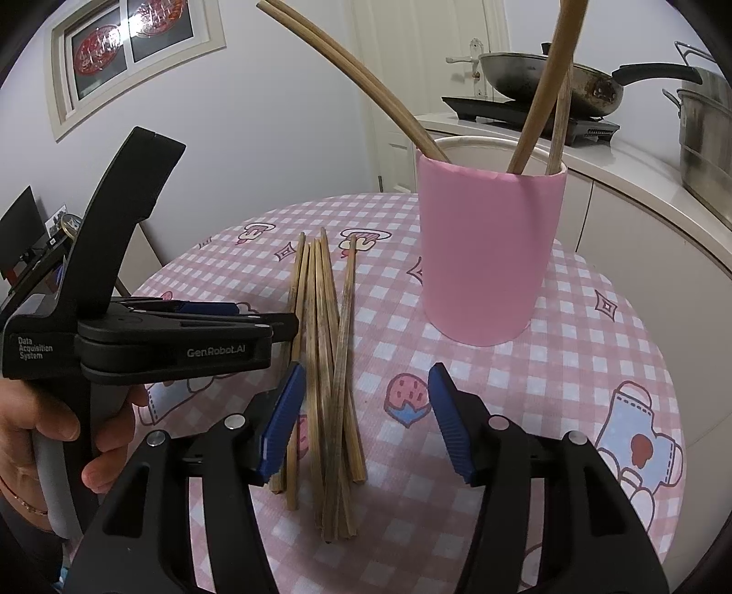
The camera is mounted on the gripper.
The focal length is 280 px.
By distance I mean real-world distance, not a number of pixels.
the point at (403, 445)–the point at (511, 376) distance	74 mm
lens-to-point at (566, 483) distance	46 mm
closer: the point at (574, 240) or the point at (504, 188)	The point at (504, 188)
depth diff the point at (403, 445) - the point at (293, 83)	-1011 mm
